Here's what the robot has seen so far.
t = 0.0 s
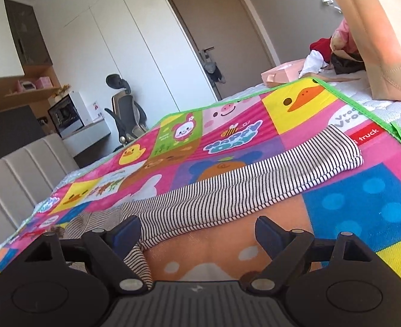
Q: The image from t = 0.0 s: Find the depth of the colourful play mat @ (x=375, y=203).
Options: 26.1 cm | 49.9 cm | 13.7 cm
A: 13.7 cm
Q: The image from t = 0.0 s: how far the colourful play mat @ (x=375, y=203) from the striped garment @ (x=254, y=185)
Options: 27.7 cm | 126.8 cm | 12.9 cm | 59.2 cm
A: 12.9 cm
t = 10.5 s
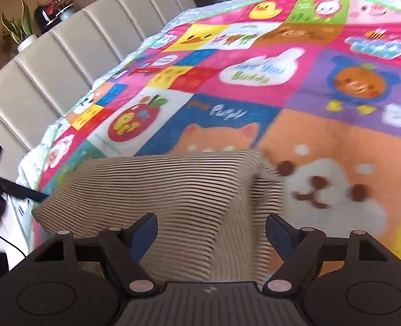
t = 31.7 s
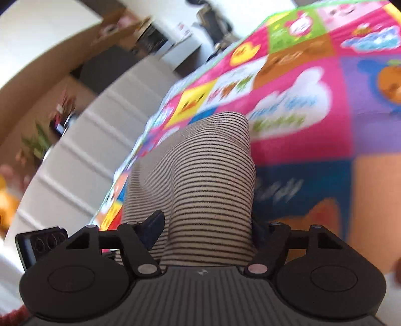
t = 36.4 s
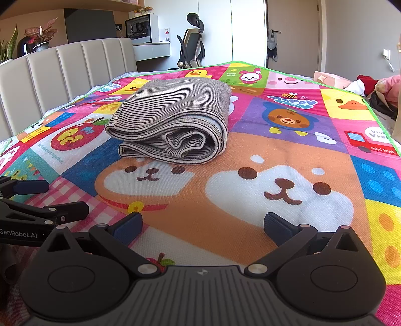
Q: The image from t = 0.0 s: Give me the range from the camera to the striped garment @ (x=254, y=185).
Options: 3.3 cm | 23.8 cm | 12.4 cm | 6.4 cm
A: 23.8 cm
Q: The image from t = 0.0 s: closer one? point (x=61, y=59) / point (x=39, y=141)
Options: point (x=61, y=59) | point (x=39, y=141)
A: point (x=39, y=141)
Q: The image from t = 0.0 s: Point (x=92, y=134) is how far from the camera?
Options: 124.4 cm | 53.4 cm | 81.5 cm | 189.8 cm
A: 189.8 cm
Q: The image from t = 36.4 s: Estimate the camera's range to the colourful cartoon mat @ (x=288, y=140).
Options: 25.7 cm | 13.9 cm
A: 25.7 cm
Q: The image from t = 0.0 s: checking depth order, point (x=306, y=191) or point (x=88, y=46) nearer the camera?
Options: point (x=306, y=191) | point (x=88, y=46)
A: point (x=306, y=191)
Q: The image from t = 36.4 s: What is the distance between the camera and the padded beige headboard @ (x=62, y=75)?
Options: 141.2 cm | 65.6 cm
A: 65.6 cm
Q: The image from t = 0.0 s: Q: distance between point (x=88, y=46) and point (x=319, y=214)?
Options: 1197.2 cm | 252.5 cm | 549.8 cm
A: 252.5 cm
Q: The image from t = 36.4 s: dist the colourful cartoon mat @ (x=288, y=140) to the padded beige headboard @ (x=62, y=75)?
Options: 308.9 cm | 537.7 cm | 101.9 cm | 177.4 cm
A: 101.9 cm
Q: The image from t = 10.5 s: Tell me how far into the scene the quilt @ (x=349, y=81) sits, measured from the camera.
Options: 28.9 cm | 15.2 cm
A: 28.9 cm
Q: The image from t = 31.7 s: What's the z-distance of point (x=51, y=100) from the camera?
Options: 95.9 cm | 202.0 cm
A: 95.9 cm
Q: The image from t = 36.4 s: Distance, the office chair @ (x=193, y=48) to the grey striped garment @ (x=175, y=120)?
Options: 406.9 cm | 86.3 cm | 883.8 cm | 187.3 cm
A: 187.3 cm
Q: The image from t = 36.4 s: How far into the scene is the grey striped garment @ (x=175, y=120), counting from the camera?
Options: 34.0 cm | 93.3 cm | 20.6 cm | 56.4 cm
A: 20.6 cm
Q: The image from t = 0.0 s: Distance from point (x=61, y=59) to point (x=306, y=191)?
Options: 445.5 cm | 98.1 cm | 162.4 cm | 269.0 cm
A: 269.0 cm
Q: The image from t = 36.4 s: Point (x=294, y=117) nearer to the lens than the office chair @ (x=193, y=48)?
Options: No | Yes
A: Yes
